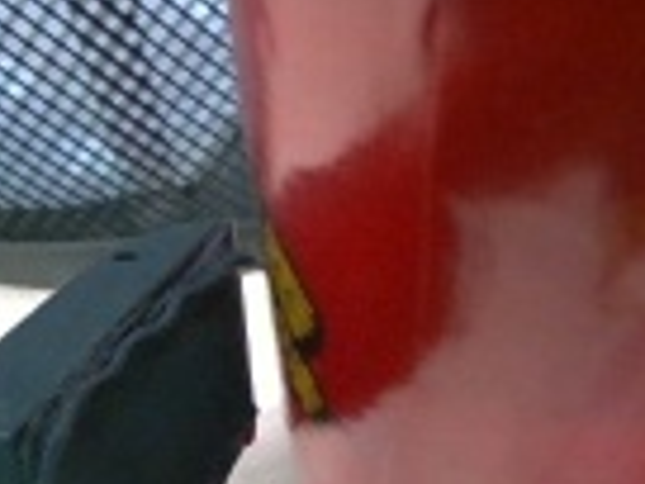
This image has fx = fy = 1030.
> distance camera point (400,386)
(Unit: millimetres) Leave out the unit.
72
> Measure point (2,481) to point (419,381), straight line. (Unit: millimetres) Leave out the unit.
26
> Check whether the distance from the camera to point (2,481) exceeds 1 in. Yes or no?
yes
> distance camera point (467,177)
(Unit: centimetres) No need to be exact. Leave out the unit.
5
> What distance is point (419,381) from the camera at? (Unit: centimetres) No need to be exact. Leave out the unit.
7
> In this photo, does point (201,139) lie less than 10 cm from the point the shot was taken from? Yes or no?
no
